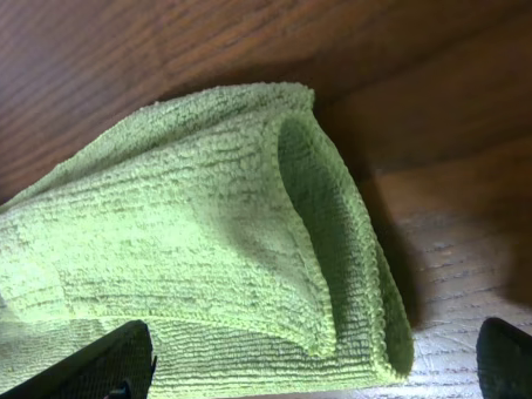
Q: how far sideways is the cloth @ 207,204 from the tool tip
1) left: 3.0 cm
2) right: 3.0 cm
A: 1
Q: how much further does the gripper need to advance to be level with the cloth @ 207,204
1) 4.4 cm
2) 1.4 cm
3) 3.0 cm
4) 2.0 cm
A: 3
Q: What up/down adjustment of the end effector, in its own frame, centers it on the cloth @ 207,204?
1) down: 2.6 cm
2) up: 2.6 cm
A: 2
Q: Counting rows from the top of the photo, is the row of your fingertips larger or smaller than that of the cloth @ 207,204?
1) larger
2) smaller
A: 1
